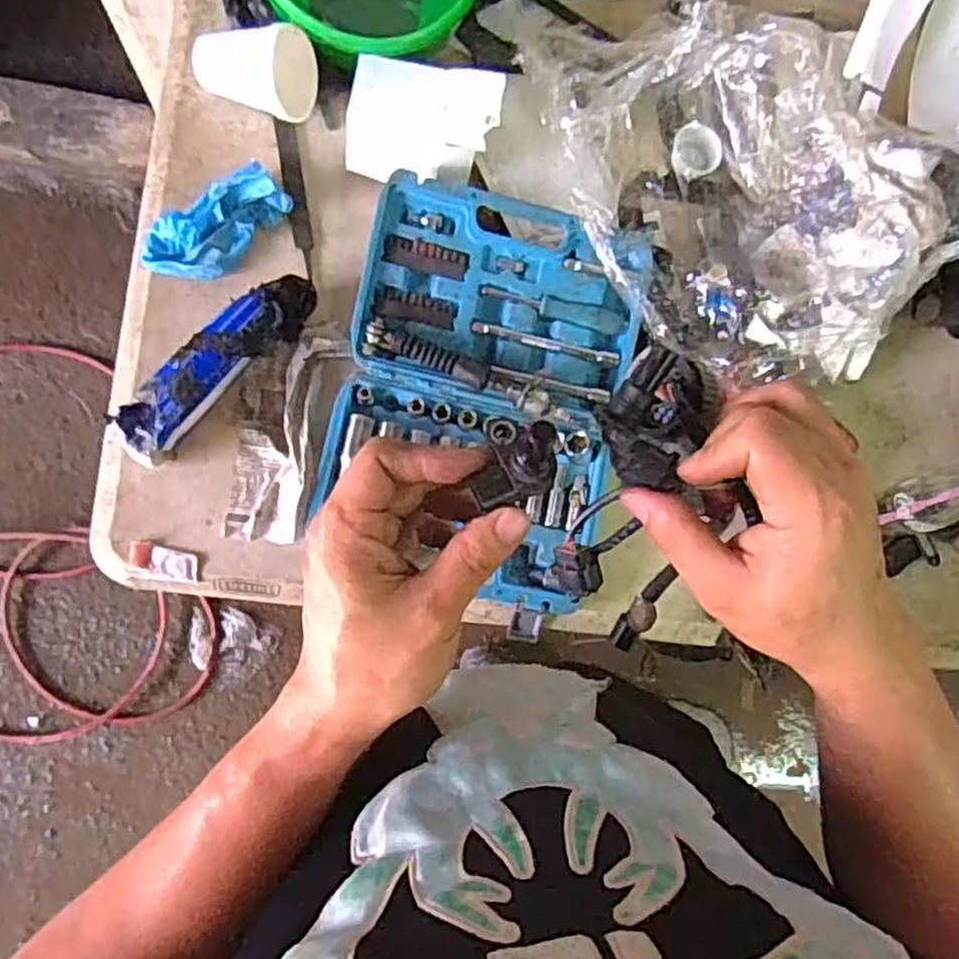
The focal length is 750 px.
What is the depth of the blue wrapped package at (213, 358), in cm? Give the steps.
Edges: (124, 444), (310, 281)
Actual span ≈ 23.1 cm
Span in pixels = √((310 - 124)² + (444 - 281)²) = 247 px
Distance from the camera = focal length × actual span / span in pixels = 750 × 23.1 / 247 = 70.1 cm
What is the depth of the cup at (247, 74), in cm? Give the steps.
Edges: (192, 72), (319, 72)
Actual span ≈ 12.1 cm
Span in pixels = 319 - 192 = 127 px
Distance from the camera = focal length × actual span / span in pixels = 750 × 12.1 / 127 = 71.5 cm
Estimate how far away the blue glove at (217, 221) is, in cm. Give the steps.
Edges: (148, 272), (284, 190)
Actual span ≈ 15.3 cm
Span in pixels = √((284 - 148)² + (272 - 190)²) = 159 px
Distance from the camera = focal length × actual span / span in pixels = 750 × 15.3 / 159 = 72.2 cm
